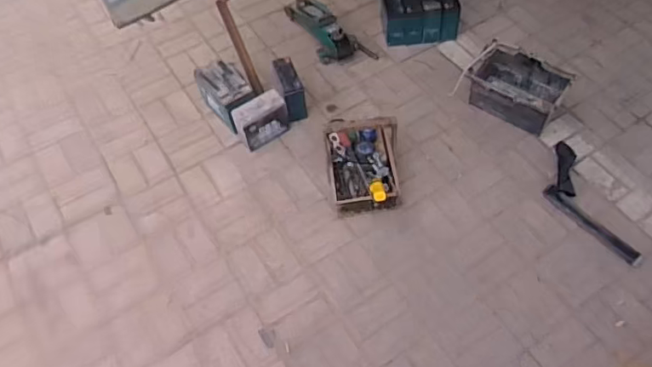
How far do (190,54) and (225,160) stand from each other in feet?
1.785

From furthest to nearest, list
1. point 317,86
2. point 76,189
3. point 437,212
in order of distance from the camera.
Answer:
1. point 317,86
2. point 76,189
3. point 437,212

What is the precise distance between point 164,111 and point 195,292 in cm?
74.4

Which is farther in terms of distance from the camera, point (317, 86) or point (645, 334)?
point (317, 86)

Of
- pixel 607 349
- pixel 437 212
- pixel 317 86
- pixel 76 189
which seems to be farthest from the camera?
pixel 317 86

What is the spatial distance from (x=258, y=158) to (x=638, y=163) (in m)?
1.269

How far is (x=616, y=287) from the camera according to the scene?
57.10 inches

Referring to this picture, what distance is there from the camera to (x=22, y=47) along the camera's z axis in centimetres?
222.2

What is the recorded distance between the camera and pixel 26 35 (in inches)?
88.85

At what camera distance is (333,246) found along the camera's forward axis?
5.372 ft

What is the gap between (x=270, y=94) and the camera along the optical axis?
184.9 cm

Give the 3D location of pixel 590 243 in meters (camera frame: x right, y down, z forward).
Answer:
(0.818, 0.184, 1.538)

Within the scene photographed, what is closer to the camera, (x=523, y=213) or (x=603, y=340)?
(x=603, y=340)

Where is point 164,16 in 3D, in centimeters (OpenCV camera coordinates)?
(-65.0, -67.9, 221.5)

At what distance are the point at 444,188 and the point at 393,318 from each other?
0.457 meters

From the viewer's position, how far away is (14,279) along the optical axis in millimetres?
1671

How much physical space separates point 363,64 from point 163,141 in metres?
0.787

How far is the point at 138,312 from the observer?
157.5 centimetres

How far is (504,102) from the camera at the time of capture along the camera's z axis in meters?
1.734

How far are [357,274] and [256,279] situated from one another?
0.312m

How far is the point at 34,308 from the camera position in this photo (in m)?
1.607

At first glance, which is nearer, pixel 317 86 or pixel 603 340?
pixel 603 340

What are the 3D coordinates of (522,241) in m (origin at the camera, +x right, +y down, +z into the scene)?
(0.630, 0.186, 1.611)
